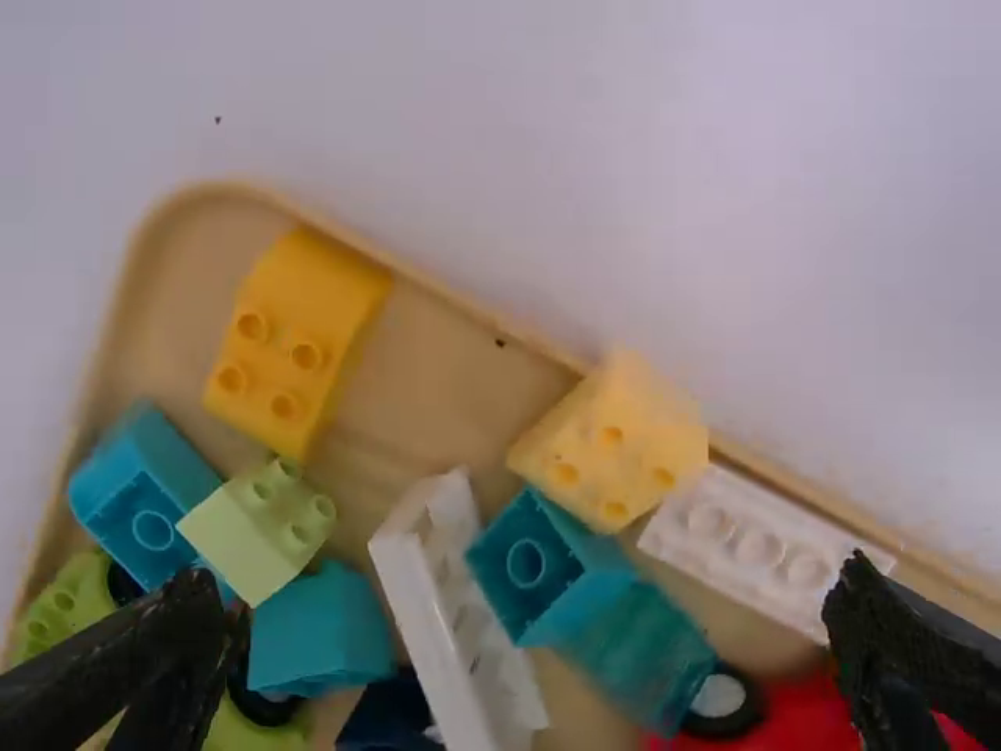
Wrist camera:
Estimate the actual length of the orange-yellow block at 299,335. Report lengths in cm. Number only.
5.8

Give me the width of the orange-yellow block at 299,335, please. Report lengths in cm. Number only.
3.3

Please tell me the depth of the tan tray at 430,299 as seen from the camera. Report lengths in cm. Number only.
17.4

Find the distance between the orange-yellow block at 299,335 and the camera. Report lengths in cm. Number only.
16.1

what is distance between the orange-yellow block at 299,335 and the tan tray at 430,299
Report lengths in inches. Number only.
1.5

